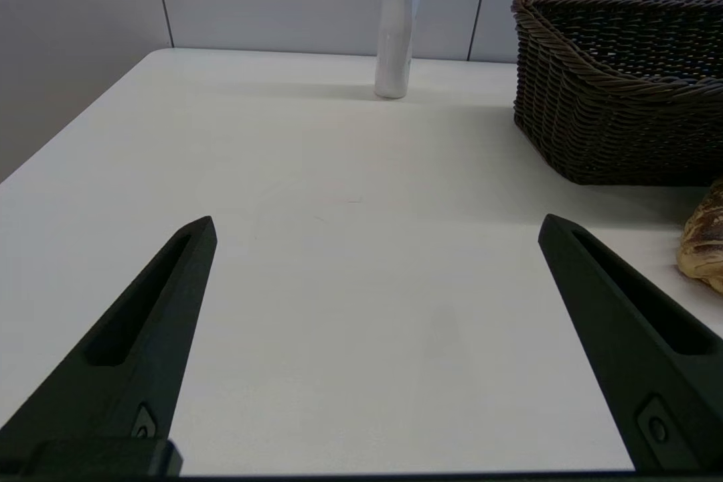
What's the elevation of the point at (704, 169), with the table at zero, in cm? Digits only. 2.1
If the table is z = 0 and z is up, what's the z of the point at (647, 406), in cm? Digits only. 12.1
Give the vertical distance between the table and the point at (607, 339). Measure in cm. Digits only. 12.0
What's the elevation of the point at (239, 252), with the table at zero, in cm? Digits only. 0.0
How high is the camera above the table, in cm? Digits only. 19.3
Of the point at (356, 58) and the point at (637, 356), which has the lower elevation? point at (356, 58)
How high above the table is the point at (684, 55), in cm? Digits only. 6.3
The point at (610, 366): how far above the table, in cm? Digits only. 11.7
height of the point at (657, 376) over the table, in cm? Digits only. 12.8
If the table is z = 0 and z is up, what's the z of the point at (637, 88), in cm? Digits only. 9.5
